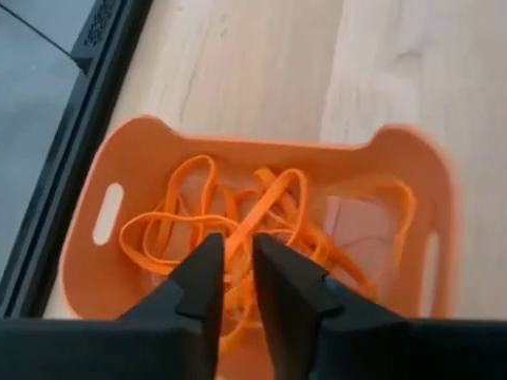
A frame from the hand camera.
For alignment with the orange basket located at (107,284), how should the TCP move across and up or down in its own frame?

6.3 cm left, 4.9 cm down

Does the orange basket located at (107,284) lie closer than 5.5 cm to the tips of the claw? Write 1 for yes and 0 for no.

0

